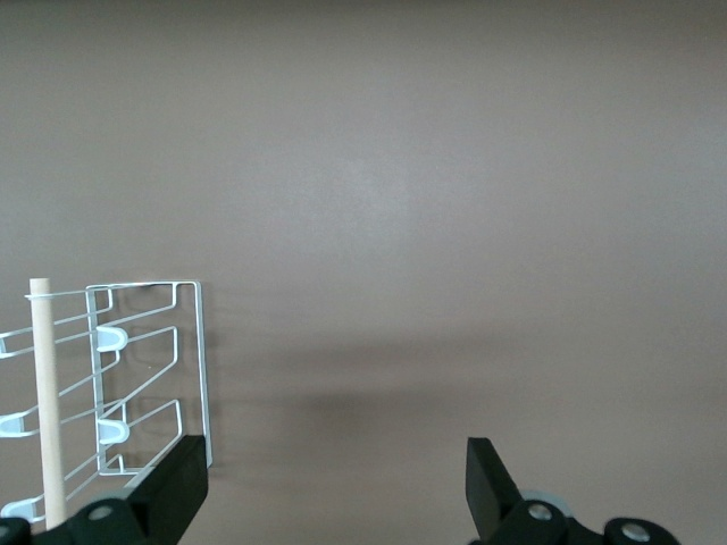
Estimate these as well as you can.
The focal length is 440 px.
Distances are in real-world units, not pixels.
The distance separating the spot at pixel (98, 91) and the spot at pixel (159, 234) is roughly 17.7 cm.
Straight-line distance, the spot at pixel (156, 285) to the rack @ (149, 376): 10.9 cm.
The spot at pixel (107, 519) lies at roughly 10.1 cm from the camera.
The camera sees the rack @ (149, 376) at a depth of 52.0 cm.
